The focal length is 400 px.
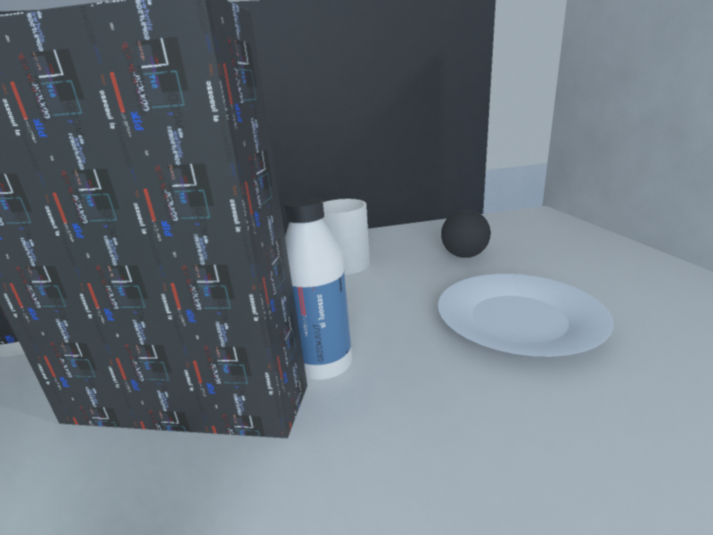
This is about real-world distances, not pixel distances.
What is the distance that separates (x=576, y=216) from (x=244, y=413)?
2.086ft

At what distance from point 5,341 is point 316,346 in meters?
0.332

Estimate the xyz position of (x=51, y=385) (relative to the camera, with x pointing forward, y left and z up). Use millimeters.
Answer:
(300, 229, -89)

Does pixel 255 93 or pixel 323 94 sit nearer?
pixel 255 93

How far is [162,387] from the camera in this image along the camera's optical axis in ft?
0.930

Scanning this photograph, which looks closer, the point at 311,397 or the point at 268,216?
the point at 268,216

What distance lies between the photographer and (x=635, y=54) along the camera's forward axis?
0.531 meters

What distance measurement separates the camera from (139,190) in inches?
8.77

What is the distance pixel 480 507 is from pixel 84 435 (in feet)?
0.948

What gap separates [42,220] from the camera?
0.240 metres

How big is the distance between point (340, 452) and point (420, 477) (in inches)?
2.19

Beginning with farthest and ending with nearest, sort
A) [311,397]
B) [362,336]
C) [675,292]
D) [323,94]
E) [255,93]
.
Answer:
[323,94], [675,292], [362,336], [311,397], [255,93]

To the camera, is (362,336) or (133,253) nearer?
(133,253)

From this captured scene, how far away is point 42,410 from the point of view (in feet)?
1.094

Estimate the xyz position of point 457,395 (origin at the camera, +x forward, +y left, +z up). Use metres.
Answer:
(0.315, -0.080, -0.101)

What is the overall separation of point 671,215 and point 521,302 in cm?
26.3

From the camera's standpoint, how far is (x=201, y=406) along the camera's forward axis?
11.24 inches

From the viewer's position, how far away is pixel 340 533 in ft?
0.732

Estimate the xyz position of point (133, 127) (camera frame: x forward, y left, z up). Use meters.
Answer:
(0.208, 0.116, 0.073)

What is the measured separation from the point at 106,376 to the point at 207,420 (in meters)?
0.078

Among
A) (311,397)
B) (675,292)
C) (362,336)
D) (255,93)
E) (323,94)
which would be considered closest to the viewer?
(255,93)

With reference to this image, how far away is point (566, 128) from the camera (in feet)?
2.222

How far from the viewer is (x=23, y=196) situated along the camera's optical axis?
0.771 ft
